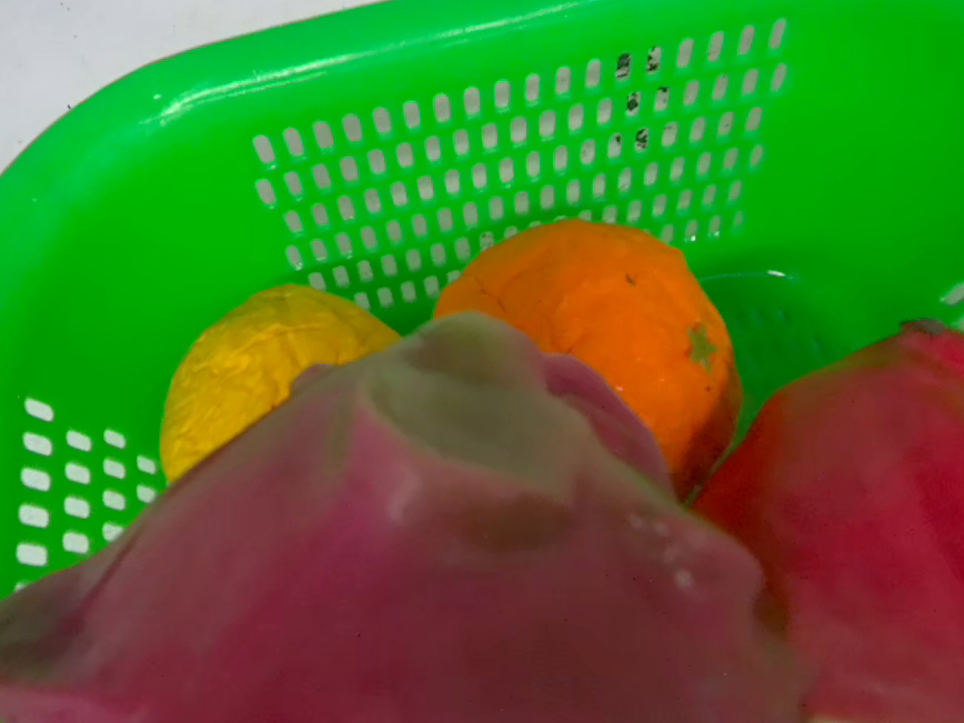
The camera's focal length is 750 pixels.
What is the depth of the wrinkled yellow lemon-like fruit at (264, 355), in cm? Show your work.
Actual size ≈ 5.2 cm
Endpoints: (162, 420), (350, 302)
Apparent size = √((350 - 162)² + (420 - 302)²) = 222 px
Distance from the camera = focal length × actual size / apparent size = 750 × 5.2 / 222 = 17.6 cm
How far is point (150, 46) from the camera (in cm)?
31.0
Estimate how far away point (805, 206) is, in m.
0.211
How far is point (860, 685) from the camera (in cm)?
11.0
